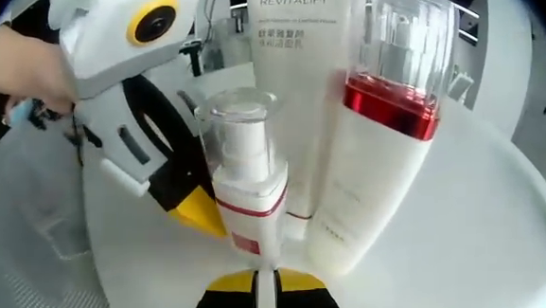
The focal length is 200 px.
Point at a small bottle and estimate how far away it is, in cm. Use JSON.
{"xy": [249, 176], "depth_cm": 8.1}
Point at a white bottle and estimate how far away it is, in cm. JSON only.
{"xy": [395, 124], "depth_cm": 5.3}
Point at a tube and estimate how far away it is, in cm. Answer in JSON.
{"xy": [298, 29], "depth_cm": 6.6}
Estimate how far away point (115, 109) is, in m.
0.083
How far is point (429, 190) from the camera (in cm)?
18.8
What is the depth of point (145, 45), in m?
0.071
